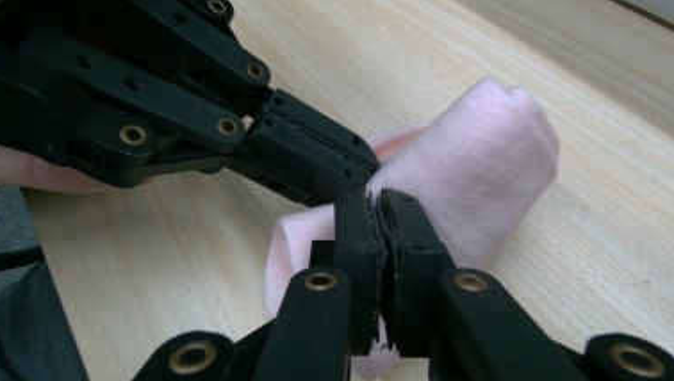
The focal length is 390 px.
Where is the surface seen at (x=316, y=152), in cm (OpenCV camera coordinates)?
(-0.6, -1.1, 11.1)

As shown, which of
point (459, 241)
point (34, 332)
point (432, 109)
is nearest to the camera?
point (459, 241)

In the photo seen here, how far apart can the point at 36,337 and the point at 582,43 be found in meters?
0.336

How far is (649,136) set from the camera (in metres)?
0.138

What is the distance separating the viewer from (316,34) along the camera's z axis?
190mm

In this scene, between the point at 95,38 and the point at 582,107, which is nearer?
the point at 95,38

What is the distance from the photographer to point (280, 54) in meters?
0.188

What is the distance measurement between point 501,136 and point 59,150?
9.8 centimetres

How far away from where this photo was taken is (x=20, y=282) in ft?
0.856

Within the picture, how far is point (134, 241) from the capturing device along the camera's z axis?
15.7 centimetres

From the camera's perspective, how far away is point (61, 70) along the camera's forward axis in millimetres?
83

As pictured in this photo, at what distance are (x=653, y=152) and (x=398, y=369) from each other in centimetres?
11.7

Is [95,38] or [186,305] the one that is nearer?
[95,38]

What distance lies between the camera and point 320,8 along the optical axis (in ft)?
0.649

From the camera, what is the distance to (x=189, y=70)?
0.113m

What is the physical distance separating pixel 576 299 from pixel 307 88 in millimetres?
132

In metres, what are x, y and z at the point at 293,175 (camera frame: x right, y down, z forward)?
(-0.013, -0.004, 0.116)
